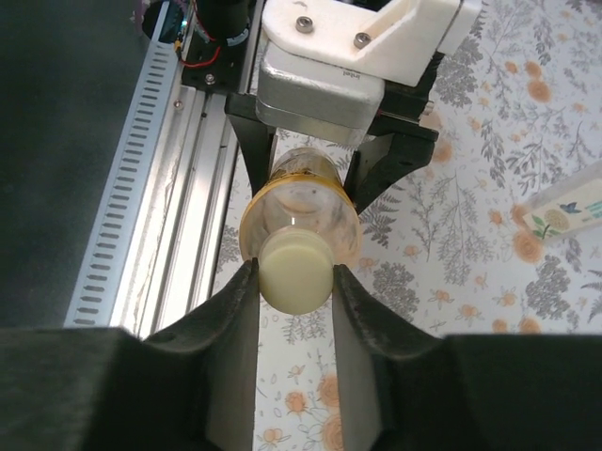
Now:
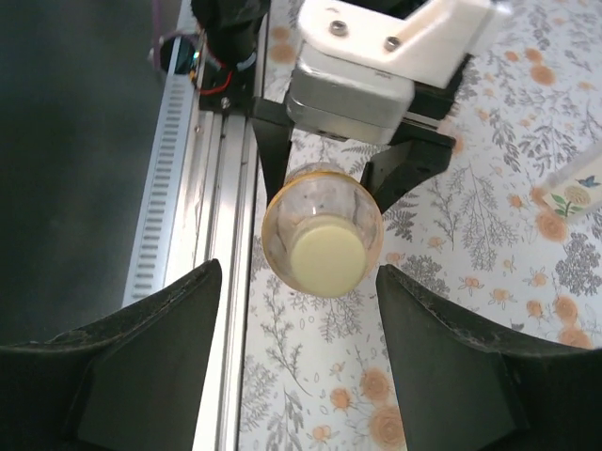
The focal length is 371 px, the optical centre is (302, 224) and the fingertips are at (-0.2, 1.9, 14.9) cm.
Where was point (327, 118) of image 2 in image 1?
[296, 120]
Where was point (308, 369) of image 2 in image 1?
[265, 369]
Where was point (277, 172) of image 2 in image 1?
[258, 168]
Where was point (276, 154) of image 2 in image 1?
[256, 149]
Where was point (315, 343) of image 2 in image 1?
[276, 343]
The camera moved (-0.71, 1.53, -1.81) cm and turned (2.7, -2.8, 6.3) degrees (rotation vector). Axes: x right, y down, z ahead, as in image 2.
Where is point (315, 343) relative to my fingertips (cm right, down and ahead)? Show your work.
Match in image 1: (276, 343)
Lens distortion: small
Without the rotation = (276, 343) rotated by (-2.7, 2.8, -6.3) degrees = (308, 364)
Shift in y = 364 - 343 = 21 px
Pixels from centre = 364 - 224 = 140 px
Depth = (focal length * move down - pixels from centre * move ahead) / shift = (371 * 1.53 - 140 * (-1.81)) / 21 = (567.63 - (-253.4)) / 21 = 821.03 / 21 = 39.1 cm
Right of the camera = (x - centre x) * depth / focal length = (315 - 302) * 39.1 / 371 = 1.4 cm
Down from the camera = (y - centre y) * depth / focal length = (343 - 224) * 39.1 / 371 = 12.5 cm
Offset = (right, down, depth) - fingertips = (1.4, 12.5, 39.1) - (-0.2, 1.9, 14.9) = (1.6, 10.6, 24.2) cm
Is that point where the fingertips would close? no
